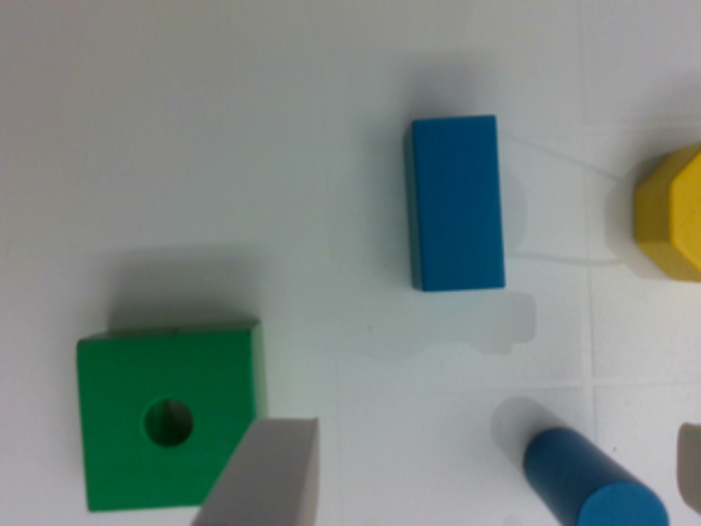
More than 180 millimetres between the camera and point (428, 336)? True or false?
True.
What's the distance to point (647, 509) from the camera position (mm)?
199 millimetres.
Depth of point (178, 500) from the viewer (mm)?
231 millimetres.
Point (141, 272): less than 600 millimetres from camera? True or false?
True.
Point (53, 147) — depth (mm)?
257 millimetres.
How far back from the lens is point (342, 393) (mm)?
259 millimetres.
